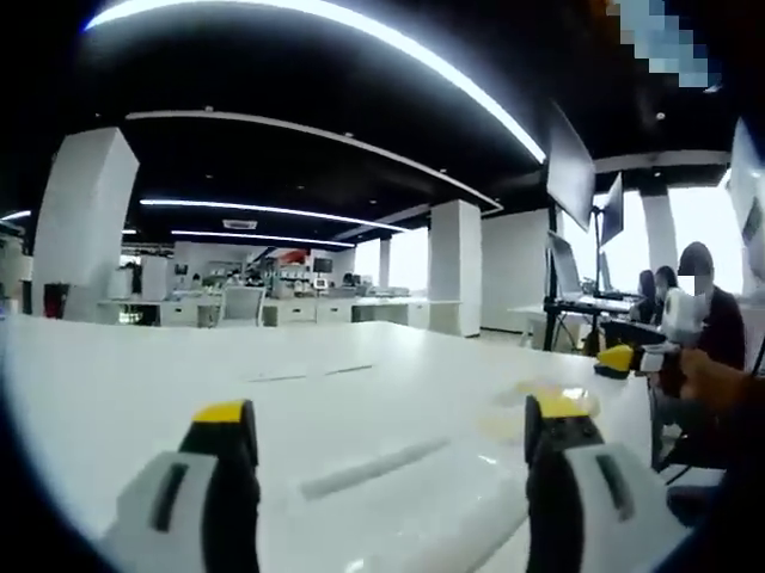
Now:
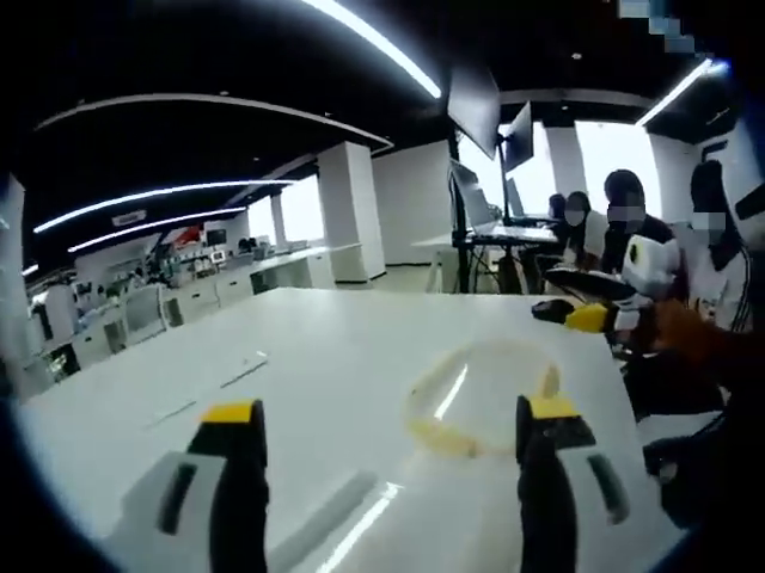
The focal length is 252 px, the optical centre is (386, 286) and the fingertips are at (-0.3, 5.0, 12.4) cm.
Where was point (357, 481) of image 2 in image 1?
[426, 446]
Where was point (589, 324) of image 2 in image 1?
[619, 362]
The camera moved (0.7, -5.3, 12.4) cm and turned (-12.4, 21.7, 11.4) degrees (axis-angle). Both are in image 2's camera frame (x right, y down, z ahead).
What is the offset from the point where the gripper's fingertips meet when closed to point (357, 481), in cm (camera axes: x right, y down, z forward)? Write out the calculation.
Same point in image 1: (426, 446)
Lens distortion: too large to triangulate
Depth by eye ≈ 17.6 cm
Right of the camera ≈ -2.6 cm
Down from the camera ≈ 17.7 cm
From the fingertips = (right, down, depth) − fingertips = (-2.6, 17.7, 17.6) − (-0.3, 5.0, 12.4) = (-2.3, 12.7, 5.2) cm
Between the fingers? no
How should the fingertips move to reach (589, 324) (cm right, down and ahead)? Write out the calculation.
Same point in image 1: (619, 362)
Lens distortion: too large to triangulate
Depth by eye ≈ 18.4 cm
Right of the camera ≈ 19.9 cm
Down from the camera ≈ 3.7 cm
From the fingertips = (right, down, depth) − fingertips = (19.9, 3.7, 18.4) − (-0.3, 5.0, 12.4) = (20.2, -1.3, 6.0) cm
Between the fingers? no
